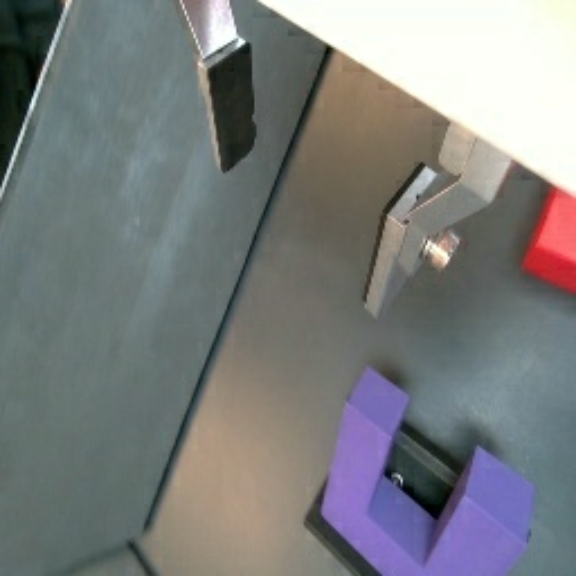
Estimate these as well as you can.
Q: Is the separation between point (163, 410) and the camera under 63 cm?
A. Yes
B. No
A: A.
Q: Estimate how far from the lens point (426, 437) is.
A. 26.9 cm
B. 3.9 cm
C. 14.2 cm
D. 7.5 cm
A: A.
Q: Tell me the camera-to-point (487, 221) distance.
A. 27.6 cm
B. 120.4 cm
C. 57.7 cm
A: A.
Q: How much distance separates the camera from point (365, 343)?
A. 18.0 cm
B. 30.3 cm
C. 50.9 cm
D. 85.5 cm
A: B.
